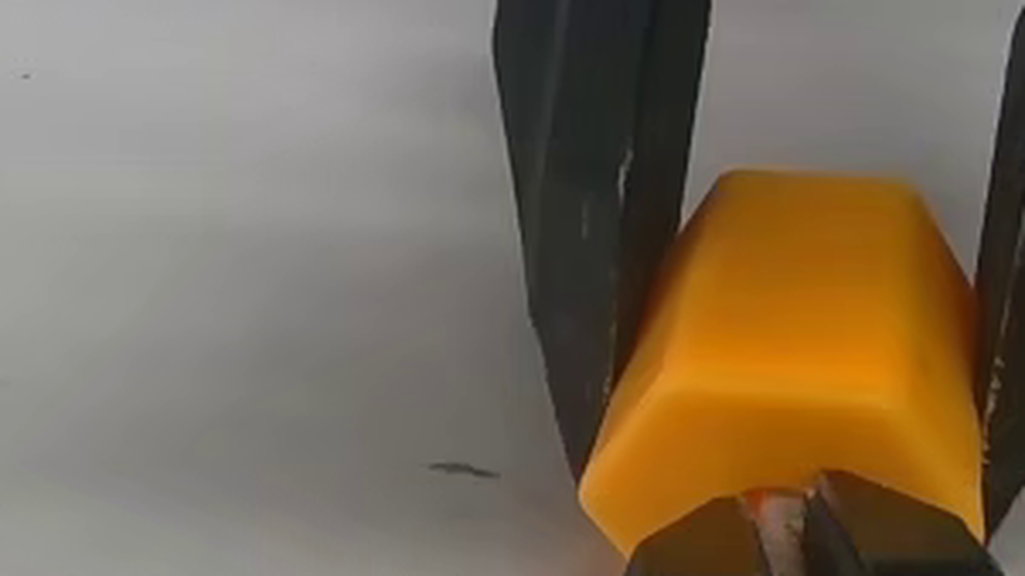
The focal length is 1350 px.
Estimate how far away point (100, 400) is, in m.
0.134
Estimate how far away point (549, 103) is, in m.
0.107
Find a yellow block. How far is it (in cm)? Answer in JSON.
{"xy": [805, 349], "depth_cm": 10.2}
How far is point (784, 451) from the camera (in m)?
0.102
